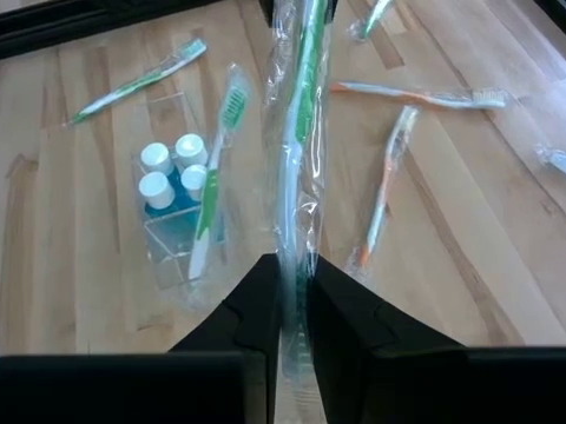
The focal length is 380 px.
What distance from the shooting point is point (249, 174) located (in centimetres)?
39.8

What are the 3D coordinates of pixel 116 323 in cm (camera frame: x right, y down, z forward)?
(-15.0, 10.0, 33.7)

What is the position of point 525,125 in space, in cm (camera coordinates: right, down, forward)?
(24.6, -8.8, 40.3)

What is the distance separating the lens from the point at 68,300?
0.349 metres

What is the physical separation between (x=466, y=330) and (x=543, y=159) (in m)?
0.191

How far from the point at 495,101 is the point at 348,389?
1.380ft

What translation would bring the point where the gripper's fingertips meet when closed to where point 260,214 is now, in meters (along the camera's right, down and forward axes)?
(-0.027, -0.015, 0.267)

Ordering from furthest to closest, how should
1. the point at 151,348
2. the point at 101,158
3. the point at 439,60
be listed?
the point at 439,60
the point at 101,158
the point at 151,348

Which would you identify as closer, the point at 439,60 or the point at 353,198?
the point at 353,198

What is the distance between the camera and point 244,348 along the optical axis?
60 mm

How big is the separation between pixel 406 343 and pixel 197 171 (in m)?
0.250

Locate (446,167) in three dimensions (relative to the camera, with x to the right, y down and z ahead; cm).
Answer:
(16.0, -4.4, 38.7)

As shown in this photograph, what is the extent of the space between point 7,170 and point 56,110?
94 mm

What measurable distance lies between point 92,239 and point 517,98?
465 millimetres

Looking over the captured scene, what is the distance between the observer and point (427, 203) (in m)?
0.371

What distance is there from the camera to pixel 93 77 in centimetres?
48.0

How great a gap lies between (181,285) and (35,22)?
457mm

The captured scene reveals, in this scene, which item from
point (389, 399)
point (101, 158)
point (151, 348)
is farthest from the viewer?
point (101, 158)

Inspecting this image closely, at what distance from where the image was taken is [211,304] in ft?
1.117

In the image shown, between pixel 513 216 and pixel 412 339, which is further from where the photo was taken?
pixel 513 216

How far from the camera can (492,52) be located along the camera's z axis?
450mm

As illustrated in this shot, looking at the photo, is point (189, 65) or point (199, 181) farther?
point (189, 65)

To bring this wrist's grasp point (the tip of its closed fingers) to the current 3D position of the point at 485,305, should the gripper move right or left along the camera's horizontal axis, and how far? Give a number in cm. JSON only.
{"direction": "right", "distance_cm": 16.3}

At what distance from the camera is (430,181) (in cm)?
38.1

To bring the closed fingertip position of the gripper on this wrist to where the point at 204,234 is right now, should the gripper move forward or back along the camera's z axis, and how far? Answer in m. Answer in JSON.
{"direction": "forward", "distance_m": 0.189}

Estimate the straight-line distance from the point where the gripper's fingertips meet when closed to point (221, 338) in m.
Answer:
0.049

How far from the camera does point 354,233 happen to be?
362 mm
